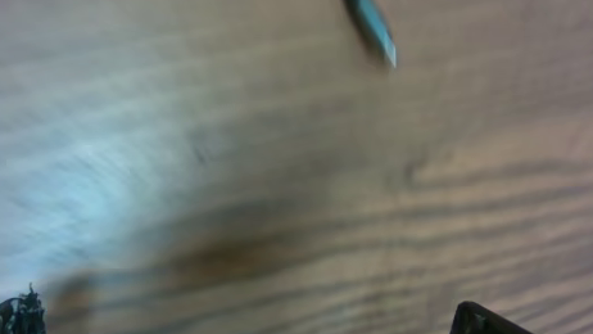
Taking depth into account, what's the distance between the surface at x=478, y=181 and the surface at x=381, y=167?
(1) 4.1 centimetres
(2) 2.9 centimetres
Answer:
1
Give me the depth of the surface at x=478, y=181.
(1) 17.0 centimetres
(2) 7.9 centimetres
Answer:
1
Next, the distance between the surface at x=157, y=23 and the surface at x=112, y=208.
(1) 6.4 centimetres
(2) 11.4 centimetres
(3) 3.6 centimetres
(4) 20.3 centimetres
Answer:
1
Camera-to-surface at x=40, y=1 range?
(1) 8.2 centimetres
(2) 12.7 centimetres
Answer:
2
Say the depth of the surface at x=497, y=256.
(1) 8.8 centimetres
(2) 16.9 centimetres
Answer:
2
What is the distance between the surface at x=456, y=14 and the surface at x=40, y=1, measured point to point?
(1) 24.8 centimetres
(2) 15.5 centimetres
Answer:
2
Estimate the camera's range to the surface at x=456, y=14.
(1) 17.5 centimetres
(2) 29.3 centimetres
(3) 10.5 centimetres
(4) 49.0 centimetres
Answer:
1
